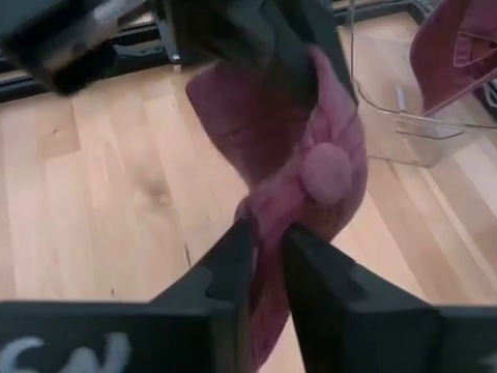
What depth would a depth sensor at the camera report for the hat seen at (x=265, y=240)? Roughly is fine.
10 centimetres.
